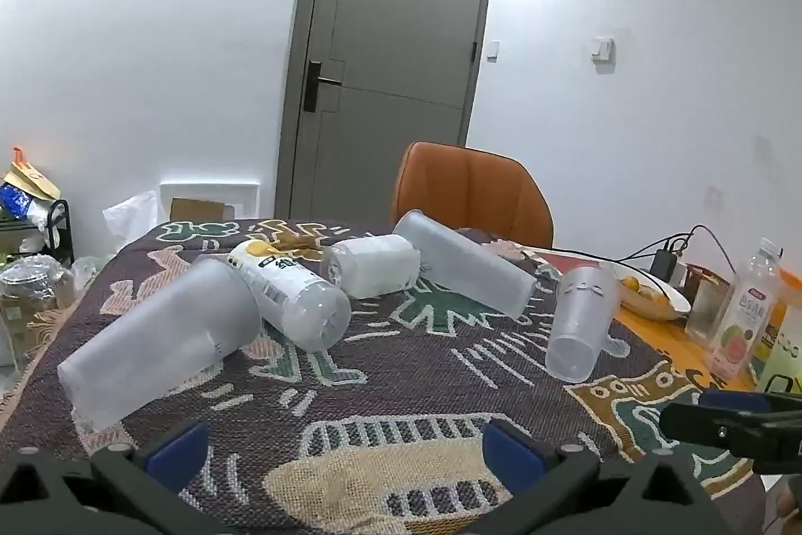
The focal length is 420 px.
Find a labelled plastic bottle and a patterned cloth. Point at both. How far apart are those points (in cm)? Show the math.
Labelled plastic bottle: at (296, 300), depth ≈ 34.3 cm
Patterned cloth: at (362, 435), depth ≈ 28.5 cm
Difference across the image ≈ 11.0 cm
Depth difference = 34.3 - 28.5 = 5.8 cm
Straight-line distance = sqrt(difference across the image^2 + depth difference^2) = sqrt(11.0^2 + 5.8^2) = 12.4 cm
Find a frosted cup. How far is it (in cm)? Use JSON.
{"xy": [587, 290], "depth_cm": 40.5}
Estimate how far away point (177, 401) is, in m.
0.282
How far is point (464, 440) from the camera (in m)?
0.292
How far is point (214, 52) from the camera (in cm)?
140.9
